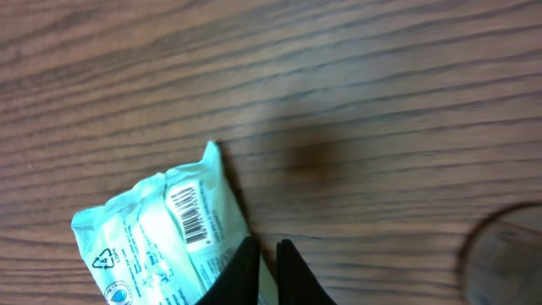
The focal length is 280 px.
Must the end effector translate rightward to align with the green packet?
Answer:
No.
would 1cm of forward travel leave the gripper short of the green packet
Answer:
Yes.
